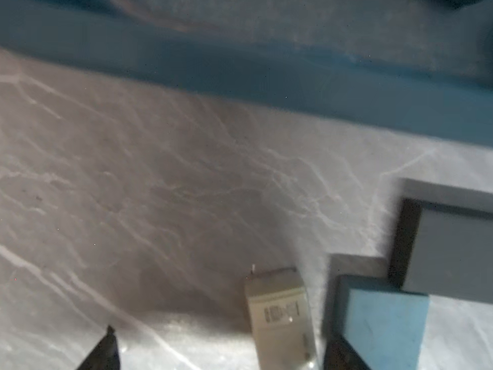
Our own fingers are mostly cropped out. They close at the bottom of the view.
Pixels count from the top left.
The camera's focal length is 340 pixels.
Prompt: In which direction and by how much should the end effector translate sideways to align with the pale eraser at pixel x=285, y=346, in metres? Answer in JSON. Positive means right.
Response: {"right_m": 0.018}

